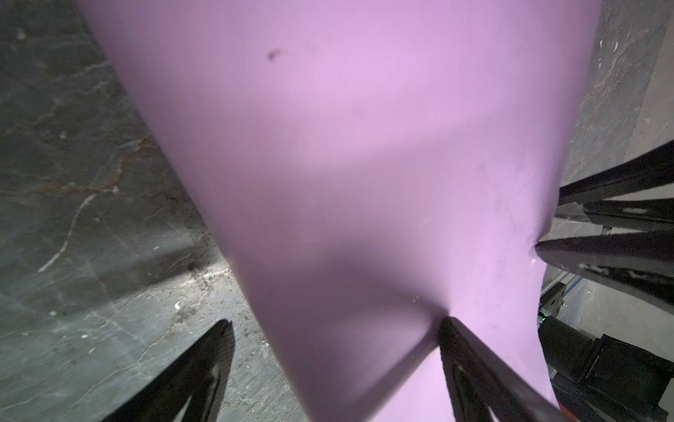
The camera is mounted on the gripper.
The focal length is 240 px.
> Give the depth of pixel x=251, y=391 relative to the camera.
14.9 cm
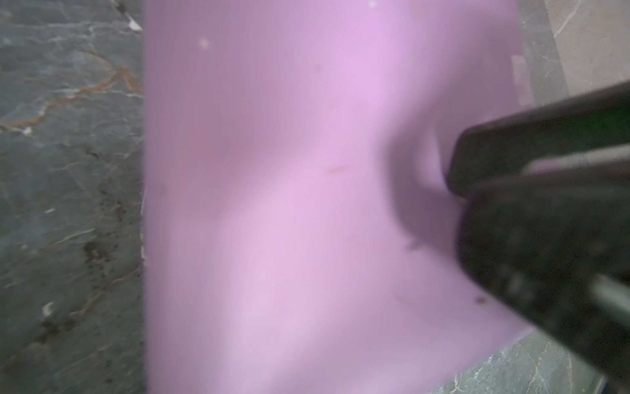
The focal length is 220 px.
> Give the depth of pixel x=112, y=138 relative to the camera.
8.7 cm
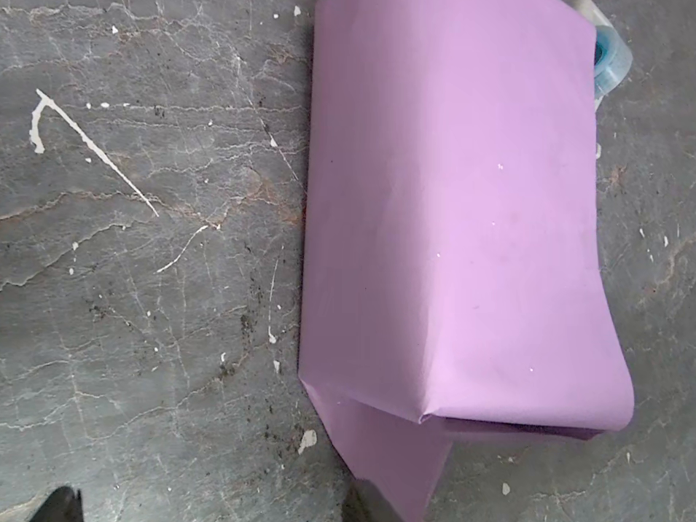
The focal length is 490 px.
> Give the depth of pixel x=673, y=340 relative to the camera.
54.4 cm
